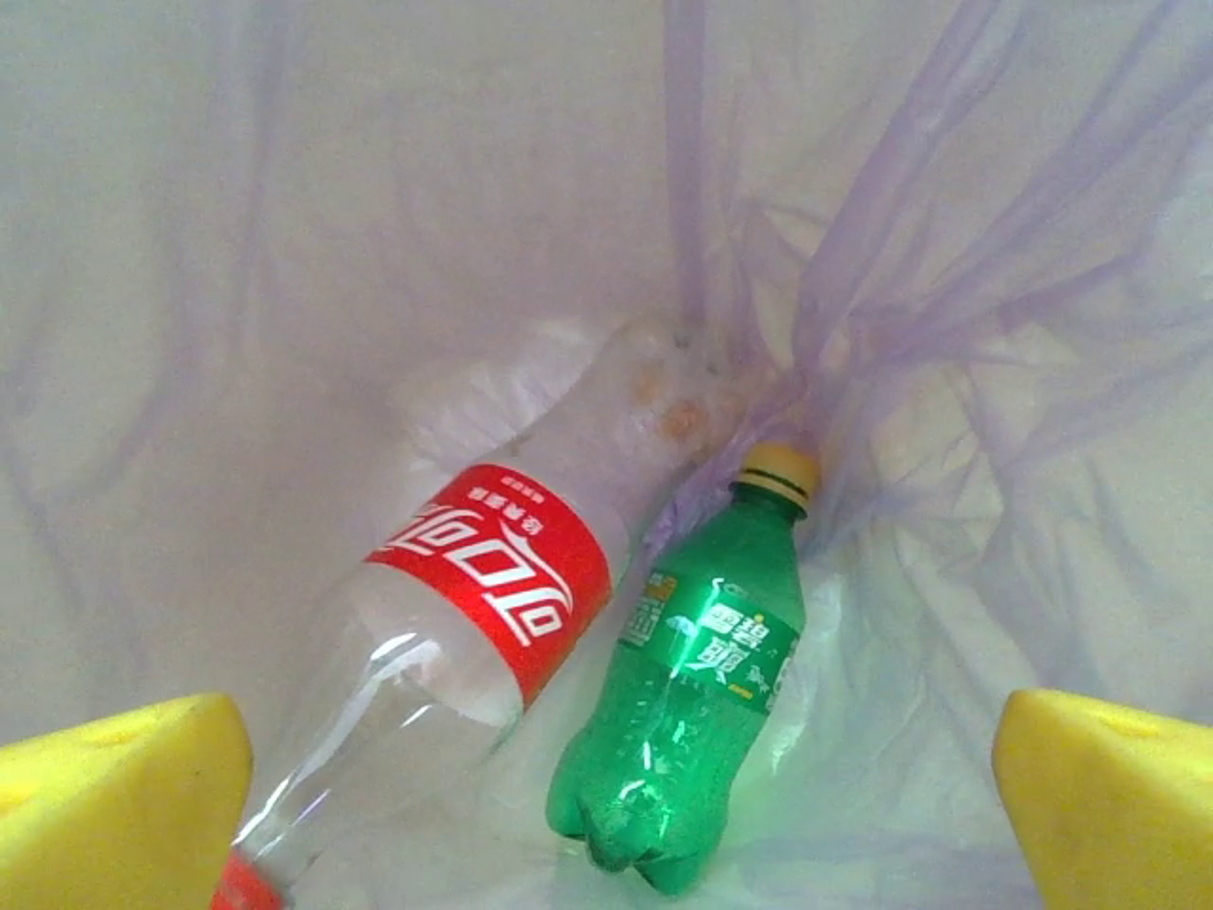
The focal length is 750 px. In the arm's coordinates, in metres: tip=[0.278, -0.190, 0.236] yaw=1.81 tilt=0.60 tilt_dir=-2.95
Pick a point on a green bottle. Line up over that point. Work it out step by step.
Green bottle: pixel (692, 704)
Where the gripper would land: (604, 616)
Gap right in the image ≈ 0.030 m
Gap up in the image ≈ -0.028 m
Image right, in the arm's axes = (cos(yaw), sin(yaw)) = (cos(1.81), sin(1.81)) = (-0.237, 0.972)
Image up, in the arm's axes = (-sin(yaw), cos(yaw)) = (-0.972, -0.237)
Move = gap right · image right + gap up · image up = 0.030 · (-0.237, 0.972) + (-0.028) · (-0.972, -0.237) = (0.020, 0.036) m
New position = tip + move = (0.278, -0.190) + (0.020, 0.036) = (0.298, -0.154) m
Distance to move = √(0.020² + 0.036²) = 0.041 m
Lined up to begin with (within 0.02 m)? 0.041 ≥ 0.02, so no
